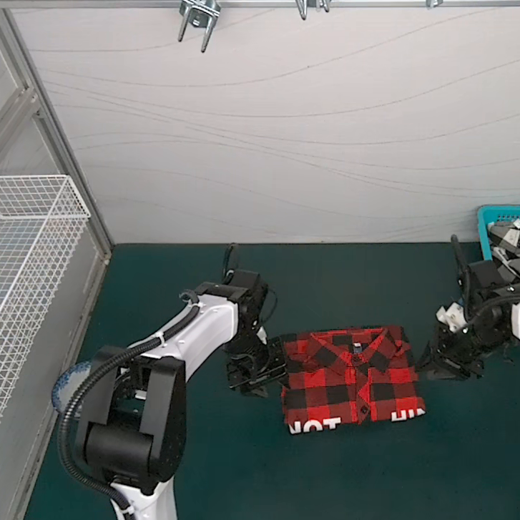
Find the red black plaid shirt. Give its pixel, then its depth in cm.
(330, 378), 95.7 cm
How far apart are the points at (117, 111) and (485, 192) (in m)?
0.786
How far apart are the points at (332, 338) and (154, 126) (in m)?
0.546
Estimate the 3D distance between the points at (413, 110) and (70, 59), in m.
0.630
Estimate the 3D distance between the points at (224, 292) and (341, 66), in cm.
48.9
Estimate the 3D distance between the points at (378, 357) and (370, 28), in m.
0.586
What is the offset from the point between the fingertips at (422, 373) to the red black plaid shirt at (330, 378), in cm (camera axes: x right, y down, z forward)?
-16.4, 1.3, 2.3
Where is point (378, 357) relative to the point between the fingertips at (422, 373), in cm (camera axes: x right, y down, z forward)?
-7.4, -2.1, 6.9
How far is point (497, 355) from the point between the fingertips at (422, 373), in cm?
16.9
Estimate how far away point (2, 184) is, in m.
0.782
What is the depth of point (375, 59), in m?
0.927
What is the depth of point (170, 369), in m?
0.518
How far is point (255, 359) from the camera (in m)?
0.825
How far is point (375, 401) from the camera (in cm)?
93.3
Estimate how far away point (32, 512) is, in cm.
86.6
